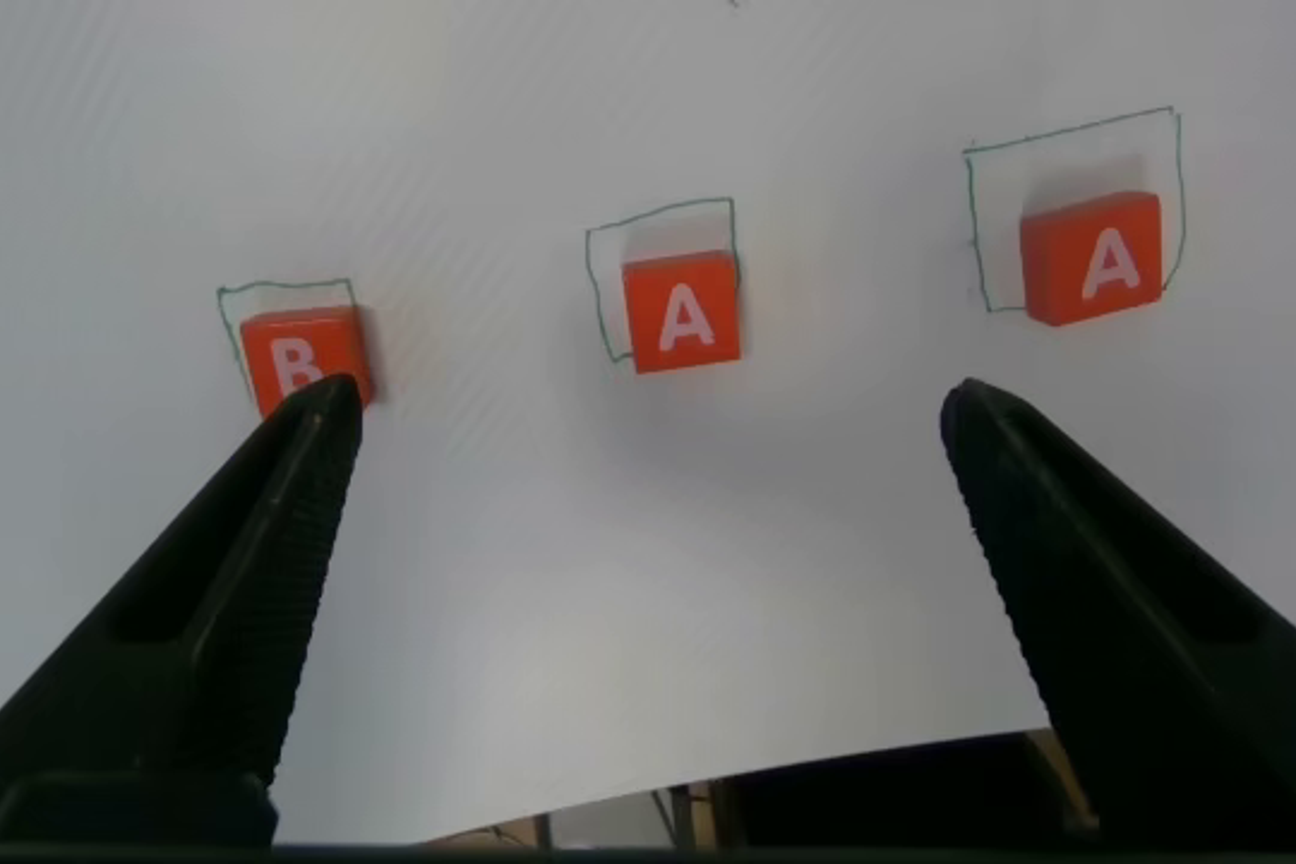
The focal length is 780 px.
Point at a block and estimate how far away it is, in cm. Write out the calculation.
Pixel: (1093, 260)
Opposite edges: (1080, 205), (1107, 312)
Size in the image = √((1107 − 1080)² + (312 − 205)²) = 110 px
True size ≈ 3.0 cm
Distance from the camera = focal length × true size ÷ size in the image = 780 × 3.0 ÷ 110 = 21.3 cm
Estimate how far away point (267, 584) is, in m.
0.089
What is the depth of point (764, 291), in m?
0.224
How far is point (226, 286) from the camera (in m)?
0.226
